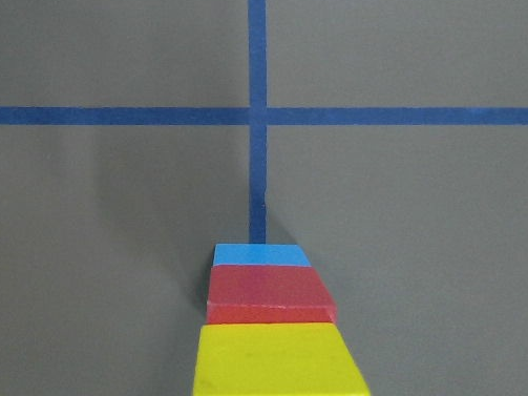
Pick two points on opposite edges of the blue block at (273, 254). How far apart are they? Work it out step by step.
Physical span: about 4.7 cm
Edge pixels: (215, 254), (305, 255)
Apparent span = sqrt((305 - 215)^2 + (255 - 254)^2) = 90 px
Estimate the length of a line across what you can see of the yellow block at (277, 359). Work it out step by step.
Physical span: about 5.2 cm
Edge pixels: (197, 359), (351, 359)
Apparent span = 351 - 197 = 154 px
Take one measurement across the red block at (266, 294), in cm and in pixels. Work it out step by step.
Physical span: about 5.0 cm
Edge pixels: (209, 294), (329, 294)
Apparent span = 329 - 209 = 120 px
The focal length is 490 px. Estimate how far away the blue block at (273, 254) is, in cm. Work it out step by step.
Depth = focal length * physical span / apparent span = 490 * 4.7 / 90 = 25.6 cm
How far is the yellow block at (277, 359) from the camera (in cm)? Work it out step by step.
Depth = focal length * physical span / apparent span = 490 * 5.2 / 154 = 16.5 cm
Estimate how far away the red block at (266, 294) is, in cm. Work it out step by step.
Depth = focal length * physical span / apparent span = 490 * 5.0 / 120 = 20.4 cm
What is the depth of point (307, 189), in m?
0.280
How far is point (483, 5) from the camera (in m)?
0.276
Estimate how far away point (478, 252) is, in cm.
28.6
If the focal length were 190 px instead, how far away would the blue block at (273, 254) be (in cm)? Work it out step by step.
Depth = focal length * physical span / apparent span = 190 * 4.7 / 90 = 9.9 cm
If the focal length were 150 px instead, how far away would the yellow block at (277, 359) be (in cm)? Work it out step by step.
Depth = focal length * physical span / apparent span = 150 * 5.2 / 154 = 5.1 cm
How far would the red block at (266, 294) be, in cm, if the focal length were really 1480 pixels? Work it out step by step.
Depth = focal length * physical span / apparent span = 1480 * 5.0 / 120 = 61.7 cm
